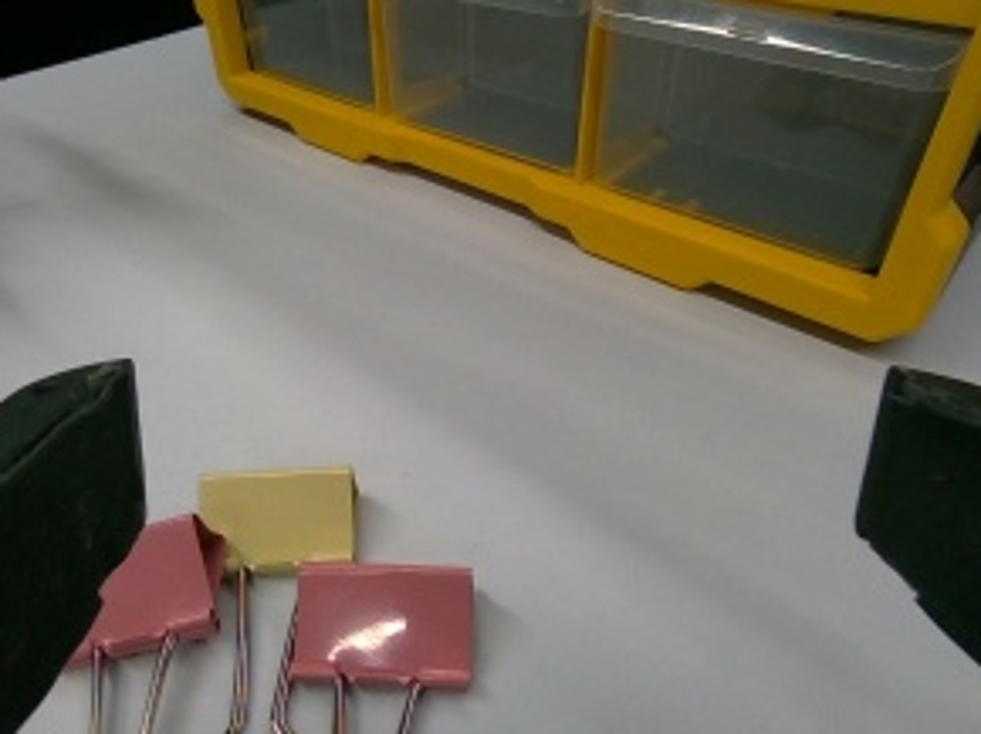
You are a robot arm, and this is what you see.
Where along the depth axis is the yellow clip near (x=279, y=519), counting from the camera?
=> 19.5 centimeters
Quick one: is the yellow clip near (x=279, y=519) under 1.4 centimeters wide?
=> No
